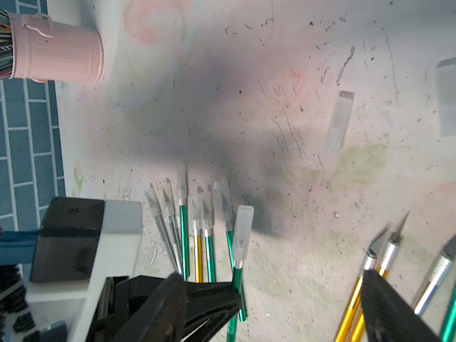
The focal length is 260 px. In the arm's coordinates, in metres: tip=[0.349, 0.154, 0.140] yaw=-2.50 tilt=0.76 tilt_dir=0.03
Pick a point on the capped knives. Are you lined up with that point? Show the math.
Capped knives: at (183, 235)
Where the gripper would land if lowered vertically: (374, 197)
Gap right in the picture: about -0.232 m
Gap up in the picture: about -0.086 m
Picture right, in the arm's axes = (cos(yaw), sin(yaw)) = (cos(-2.50), sin(-2.50)) = (-0.801, -0.598)
Picture up, in the arm's axes = (-sin(yaw), cos(yaw)) = (0.598, -0.801)
Move = gap right * picture right + gap up * picture up = -0.232 * (-0.801, -0.598) + (-0.086) * (0.598, -0.801) = (0.134, 0.208) m
New position = tip + move = (0.349, 0.154) + (0.134, 0.208) = (0.483, 0.362) m
Length of the move = sqrt(0.134^2 + 0.208^2) = 0.247 m
Lined up (within 0.02 m)? 0.247 >= 0.02, so no
